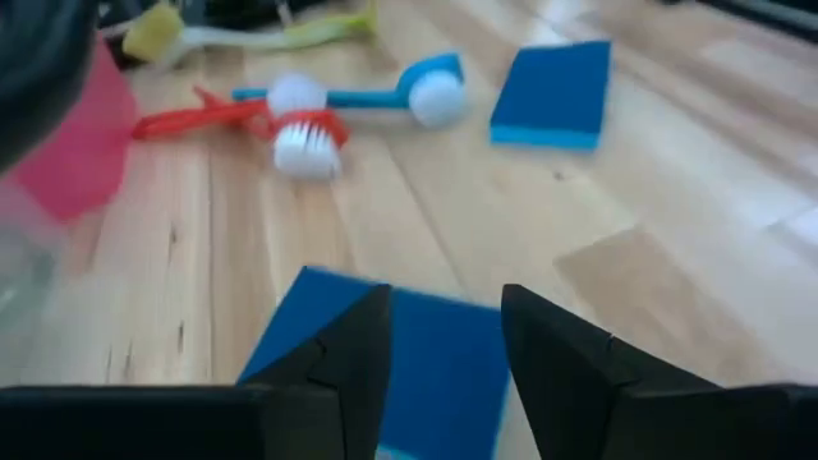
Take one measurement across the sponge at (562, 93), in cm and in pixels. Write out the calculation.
True size ≈ 6.1 cm
Opposite edges: (503, 89), (605, 96)
Apparent size = √((605 - 503)² + (96 - 89)²) = 102 px
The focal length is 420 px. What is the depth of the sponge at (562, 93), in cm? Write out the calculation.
Distance = focal length · true size / apparent size = 420 · 6.1 / 102 = 25.1 cm
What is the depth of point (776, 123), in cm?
22.1
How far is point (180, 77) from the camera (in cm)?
40.7
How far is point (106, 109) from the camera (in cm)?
32.2
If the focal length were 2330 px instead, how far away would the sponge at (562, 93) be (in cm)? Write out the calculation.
Distance = focal length · true size / apparent size = 2330 · 6.1 / 102 = 139.3 cm
